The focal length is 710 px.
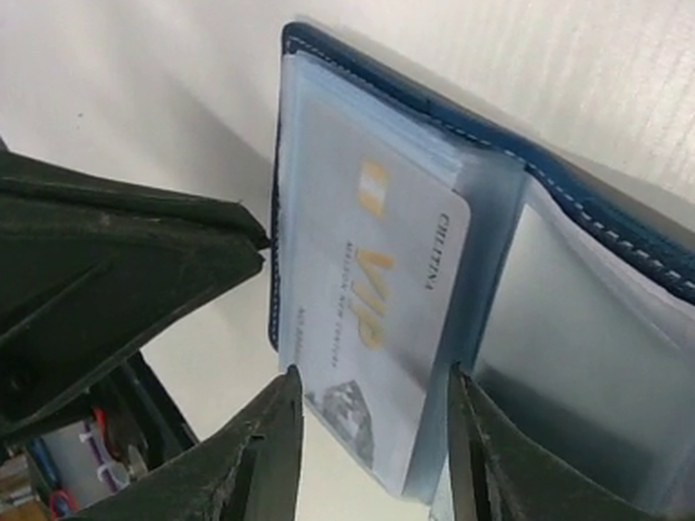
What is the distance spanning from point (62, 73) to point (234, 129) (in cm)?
17.8

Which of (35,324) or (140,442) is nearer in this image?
(35,324)

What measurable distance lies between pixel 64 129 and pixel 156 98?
0.138 m

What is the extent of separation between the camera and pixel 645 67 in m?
0.107

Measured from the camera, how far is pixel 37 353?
0.633 ft

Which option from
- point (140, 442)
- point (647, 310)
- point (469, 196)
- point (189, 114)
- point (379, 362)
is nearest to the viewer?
point (647, 310)

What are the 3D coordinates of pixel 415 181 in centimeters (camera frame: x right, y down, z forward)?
(1.3, -1.5, 14.0)

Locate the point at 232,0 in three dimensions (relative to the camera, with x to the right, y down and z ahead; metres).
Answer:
(-0.032, -0.073, 0.207)

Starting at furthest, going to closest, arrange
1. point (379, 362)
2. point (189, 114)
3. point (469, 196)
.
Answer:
point (189, 114), point (379, 362), point (469, 196)

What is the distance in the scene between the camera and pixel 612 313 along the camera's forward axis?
11.4 centimetres

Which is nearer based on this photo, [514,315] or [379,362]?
[514,315]

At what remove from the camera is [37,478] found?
0.795m

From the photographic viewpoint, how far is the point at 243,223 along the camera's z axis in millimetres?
189

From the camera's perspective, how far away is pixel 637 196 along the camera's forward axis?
0.372ft

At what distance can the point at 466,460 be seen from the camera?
11.0cm

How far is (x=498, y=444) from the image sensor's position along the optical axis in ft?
0.326

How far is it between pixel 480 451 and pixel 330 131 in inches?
3.39

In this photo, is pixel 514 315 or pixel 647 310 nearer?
pixel 647 310

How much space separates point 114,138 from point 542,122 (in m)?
0.243

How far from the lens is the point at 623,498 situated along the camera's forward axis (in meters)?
0.120

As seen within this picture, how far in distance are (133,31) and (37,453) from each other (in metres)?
0.653

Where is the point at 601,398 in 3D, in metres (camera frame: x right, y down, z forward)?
(0.045, 0.024, 0.121)

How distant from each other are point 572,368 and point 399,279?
43 millimetres
